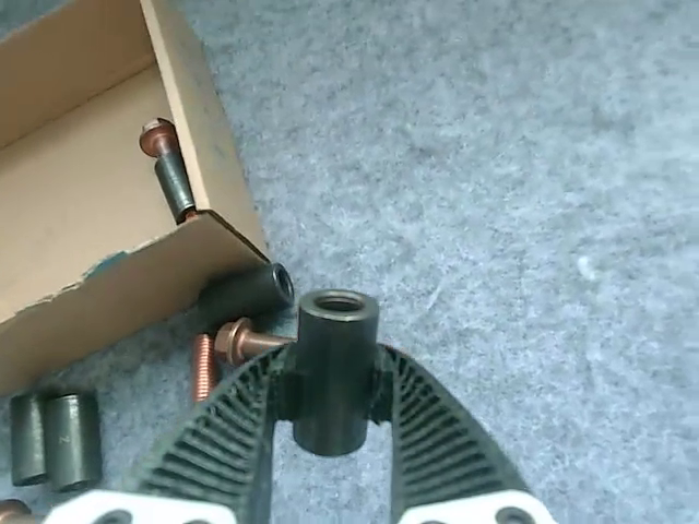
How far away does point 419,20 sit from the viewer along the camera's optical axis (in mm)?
237

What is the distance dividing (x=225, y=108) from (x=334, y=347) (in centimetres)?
18.9

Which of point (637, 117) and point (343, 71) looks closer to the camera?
point (637, 117)

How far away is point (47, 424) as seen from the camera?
19.9cm

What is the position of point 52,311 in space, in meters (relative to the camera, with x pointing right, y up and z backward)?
(-0.111, -0.018, -0.178)

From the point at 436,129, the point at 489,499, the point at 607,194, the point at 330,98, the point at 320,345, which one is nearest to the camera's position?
the point at 489,499

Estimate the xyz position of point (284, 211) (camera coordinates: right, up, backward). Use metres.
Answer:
(-0.035, 0.023, -0.219)

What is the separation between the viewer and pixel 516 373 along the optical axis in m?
0.168

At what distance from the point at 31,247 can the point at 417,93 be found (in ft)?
0.683

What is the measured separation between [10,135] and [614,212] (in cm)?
31.4

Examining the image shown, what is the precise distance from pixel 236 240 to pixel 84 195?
0.398ft

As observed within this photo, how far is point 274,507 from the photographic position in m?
0.174

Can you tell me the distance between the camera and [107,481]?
7.70 inches

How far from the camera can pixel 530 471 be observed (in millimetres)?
157

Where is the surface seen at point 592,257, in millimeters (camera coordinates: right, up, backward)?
(82, 2, -175)

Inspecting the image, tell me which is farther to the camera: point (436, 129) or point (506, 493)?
point (436, 129)

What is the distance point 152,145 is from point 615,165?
0.654 ft

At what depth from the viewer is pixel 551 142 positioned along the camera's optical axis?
0.640ft

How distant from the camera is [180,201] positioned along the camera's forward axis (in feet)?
0.698

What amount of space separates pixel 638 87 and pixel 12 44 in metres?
0.287

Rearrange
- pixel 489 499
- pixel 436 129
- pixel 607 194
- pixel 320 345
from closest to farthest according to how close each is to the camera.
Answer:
pixel 489 499
pixel 320 345
pixel 607 194
pixel 436 129

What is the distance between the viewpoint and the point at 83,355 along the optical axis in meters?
0.217

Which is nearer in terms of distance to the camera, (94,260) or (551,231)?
(551,231)
